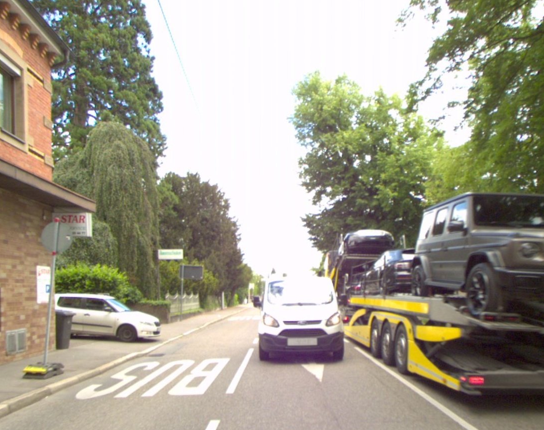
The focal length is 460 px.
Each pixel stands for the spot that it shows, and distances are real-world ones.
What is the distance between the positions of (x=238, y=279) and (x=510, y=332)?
1740 inches

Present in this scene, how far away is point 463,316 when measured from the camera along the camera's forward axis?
18.9 ft

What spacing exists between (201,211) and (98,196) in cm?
2280

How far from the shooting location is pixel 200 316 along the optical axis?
3060 cm

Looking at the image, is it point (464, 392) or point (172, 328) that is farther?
point (172, 328)

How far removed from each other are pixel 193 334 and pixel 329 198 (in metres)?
15.4

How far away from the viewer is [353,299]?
1354 cm

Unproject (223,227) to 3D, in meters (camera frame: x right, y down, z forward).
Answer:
(-4.36, 1.26, 42.29)

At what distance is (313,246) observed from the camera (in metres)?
33.5

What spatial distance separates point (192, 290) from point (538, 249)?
2970cm

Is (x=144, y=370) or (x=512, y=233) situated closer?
(x=512, y=233)

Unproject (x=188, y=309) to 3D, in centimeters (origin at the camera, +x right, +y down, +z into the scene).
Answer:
(-527, 602, 2851)

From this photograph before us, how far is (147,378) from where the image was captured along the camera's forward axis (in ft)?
29.9

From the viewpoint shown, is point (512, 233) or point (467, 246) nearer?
point (512, 233)

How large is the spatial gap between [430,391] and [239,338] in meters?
11.1

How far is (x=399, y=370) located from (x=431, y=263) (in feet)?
6.98

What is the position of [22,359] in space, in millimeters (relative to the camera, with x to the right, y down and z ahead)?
(-5597, 3235, 9968)

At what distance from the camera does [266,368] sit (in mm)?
9709

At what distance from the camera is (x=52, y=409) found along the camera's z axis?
22.3 feet

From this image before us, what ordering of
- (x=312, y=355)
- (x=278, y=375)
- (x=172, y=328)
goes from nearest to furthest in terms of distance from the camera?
(x=278, y=375) < (x=312, y=355) < (x=172, y=328)

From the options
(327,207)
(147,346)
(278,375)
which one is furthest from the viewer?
(327,207)

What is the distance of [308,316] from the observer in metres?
10.3

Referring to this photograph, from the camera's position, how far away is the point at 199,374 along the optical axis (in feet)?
30.7
